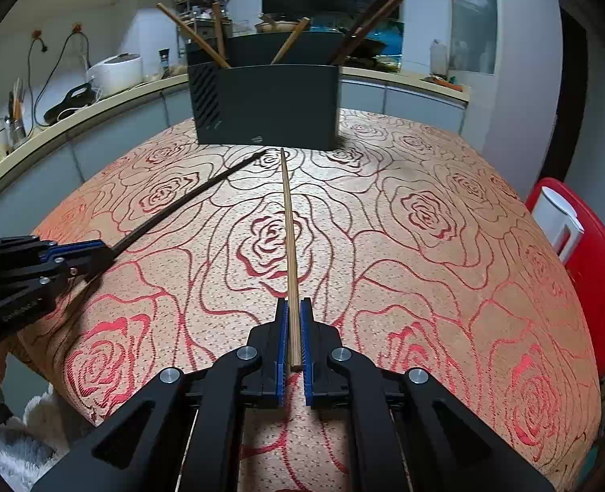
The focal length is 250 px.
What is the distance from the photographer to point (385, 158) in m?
0.30

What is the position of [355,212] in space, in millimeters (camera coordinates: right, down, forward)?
(44, -28, 201)

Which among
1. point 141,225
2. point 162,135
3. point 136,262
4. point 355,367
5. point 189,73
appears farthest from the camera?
point 162,135

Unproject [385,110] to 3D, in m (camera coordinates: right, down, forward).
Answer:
(0.380, -0.608, 0.946)

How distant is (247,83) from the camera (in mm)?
256

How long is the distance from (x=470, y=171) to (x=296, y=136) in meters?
0.27

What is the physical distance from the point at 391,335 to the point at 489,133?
929 mm

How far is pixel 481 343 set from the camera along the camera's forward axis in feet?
0.36

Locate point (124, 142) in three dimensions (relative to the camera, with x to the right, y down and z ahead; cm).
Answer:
(-59.6, -35.2, 61.6)

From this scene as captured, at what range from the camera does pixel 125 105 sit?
1.833 feet

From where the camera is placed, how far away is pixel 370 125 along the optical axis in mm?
420

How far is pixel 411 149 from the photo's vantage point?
0.34 metres

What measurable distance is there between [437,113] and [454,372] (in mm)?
1143

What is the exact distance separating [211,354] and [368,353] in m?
0.08

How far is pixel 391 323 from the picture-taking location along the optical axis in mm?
126

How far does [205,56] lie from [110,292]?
0.30 m

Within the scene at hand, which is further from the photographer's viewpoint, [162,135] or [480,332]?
[162,135]

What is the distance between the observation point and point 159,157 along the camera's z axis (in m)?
0.30

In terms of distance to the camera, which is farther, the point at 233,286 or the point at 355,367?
the point at 233,286

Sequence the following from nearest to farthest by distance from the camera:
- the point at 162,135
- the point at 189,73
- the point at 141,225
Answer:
1. the point at 141,225
2. the point at 189,73
3. the point at 162,135

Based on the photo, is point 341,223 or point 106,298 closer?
point 106,298

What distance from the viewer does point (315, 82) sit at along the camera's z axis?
9.56 inches

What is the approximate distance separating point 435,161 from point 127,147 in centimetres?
88.2
